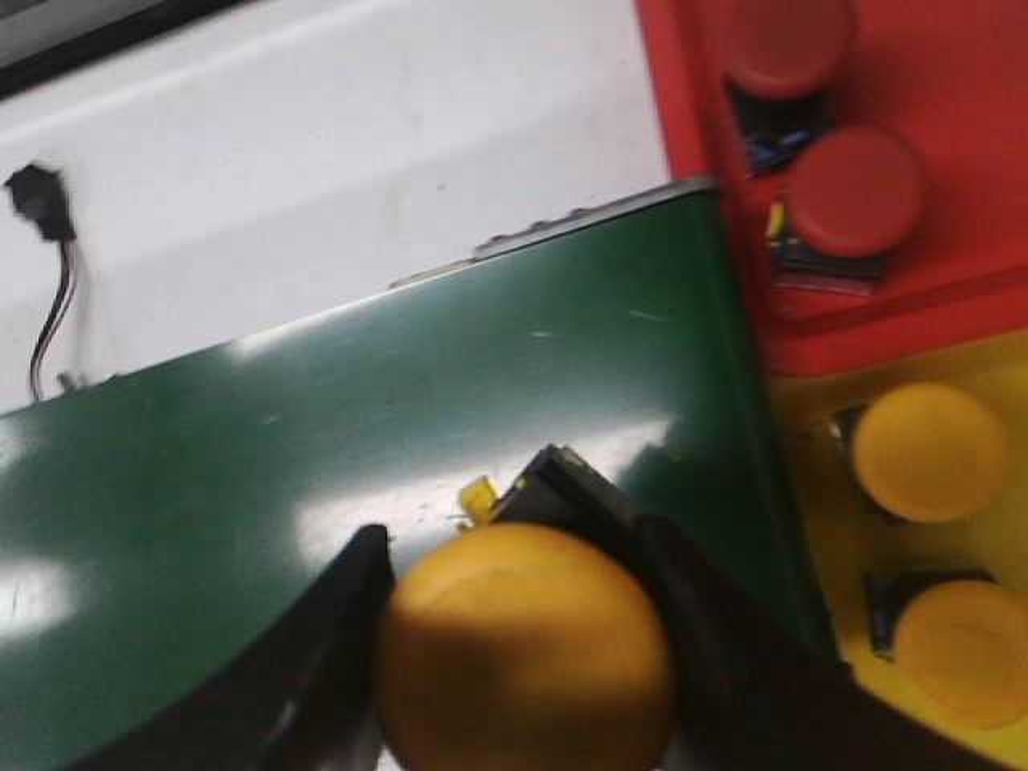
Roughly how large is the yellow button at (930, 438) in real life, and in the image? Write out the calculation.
Actual span ≈ 3.7 cm
Opposite edges: (930, 383), (930, 521)
Span in the image = 521 − 383 = 138 px
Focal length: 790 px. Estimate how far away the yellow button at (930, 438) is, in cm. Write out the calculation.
Depth = focal length × actual span / span in the image = 790 × 3.7 / 138 = 21.2 cm
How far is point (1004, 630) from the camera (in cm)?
20.4
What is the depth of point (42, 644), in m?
0.289
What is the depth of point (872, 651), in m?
0.272
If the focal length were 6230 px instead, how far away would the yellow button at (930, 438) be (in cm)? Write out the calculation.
Depth = focal length × actual span / span in the image = 6230 × 3.7 / 138 = 167.0 cm
